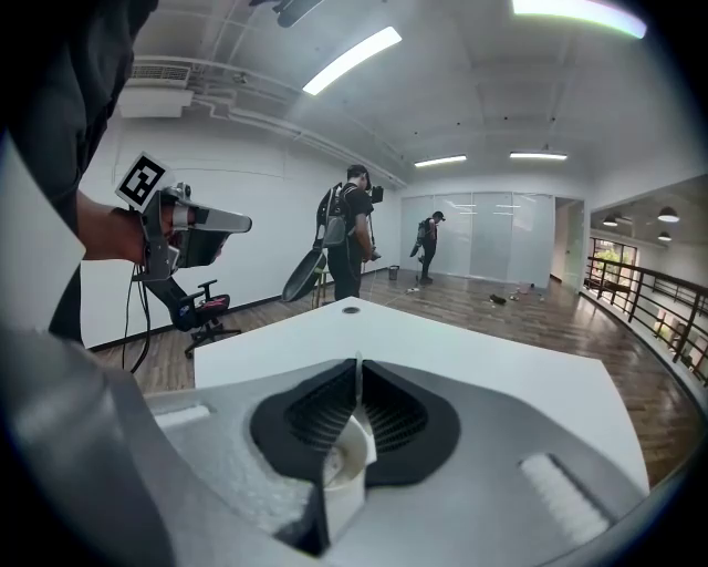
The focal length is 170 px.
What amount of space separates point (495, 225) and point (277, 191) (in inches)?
184.96

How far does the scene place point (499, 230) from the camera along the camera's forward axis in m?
3.330

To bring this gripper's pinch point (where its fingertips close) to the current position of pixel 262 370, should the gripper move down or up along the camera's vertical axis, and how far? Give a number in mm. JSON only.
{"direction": "down", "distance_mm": 118}

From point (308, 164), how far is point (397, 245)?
11.171ft

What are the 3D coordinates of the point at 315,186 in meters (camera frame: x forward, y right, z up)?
(2.813, -0.842, 1.768)

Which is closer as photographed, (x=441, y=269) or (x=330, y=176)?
(x=330, y=176)

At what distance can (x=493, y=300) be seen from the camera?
94.68 inches

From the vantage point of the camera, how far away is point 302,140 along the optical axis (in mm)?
2089

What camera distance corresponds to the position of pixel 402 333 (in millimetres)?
420

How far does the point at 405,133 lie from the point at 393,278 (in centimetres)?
342.7

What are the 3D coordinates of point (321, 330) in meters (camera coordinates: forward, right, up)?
(0.437, -0.108, -0.130)

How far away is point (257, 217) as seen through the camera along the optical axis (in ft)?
7.084

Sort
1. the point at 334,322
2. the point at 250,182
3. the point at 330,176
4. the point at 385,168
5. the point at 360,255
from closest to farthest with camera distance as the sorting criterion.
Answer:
the point at 334,322, the point at 360,255, the point at 250,182, the point at 330,176, the point at 385,168

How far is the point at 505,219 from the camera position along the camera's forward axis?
3.187 metres

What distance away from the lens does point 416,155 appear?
3817mm

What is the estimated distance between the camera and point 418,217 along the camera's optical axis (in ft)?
14.946

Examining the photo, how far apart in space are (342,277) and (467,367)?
0.994 m

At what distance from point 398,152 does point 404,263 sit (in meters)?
3.062

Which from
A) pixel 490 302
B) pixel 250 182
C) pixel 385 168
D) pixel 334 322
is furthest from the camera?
pixel 385 168

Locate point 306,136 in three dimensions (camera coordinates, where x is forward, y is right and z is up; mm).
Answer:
(2037, -832, 2222)

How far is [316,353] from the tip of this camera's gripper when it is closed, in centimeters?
27.3

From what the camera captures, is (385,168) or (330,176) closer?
(330,176)

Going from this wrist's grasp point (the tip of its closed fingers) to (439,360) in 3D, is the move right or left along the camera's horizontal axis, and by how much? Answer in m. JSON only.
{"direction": "right", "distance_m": 0.167}

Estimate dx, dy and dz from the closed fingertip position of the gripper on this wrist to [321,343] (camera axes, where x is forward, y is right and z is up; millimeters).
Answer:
(274, -88, -92)

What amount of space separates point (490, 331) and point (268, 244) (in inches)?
125.91

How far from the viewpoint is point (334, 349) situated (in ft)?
1.183

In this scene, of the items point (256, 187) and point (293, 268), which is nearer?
point (256, 187)
